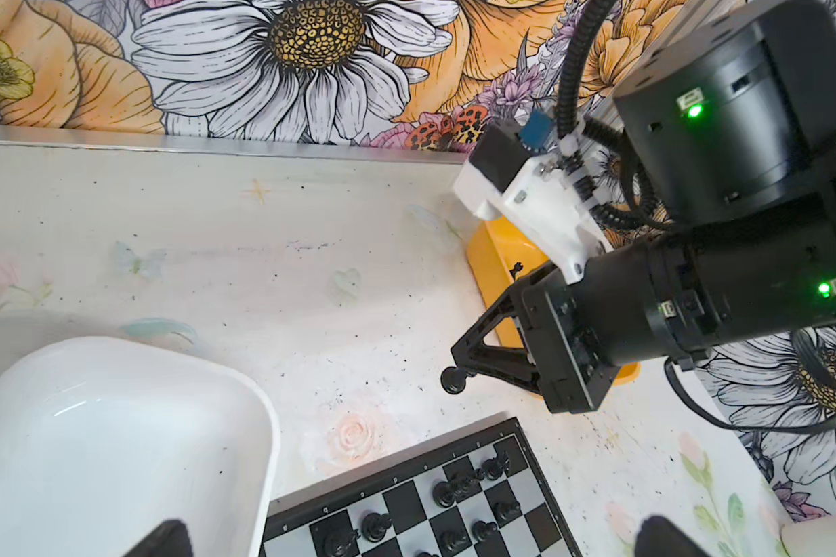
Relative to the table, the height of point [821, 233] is 338 mm.
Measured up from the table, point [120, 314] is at 0 mm.
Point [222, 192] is 0 mm above the table.
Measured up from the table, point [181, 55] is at 78 mm.
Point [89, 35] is 83 mm above the table.
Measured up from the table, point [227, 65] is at 75 mm.
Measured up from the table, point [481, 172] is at 247 mm.
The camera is 383 mm above the table.
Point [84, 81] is 37 mm above the table.
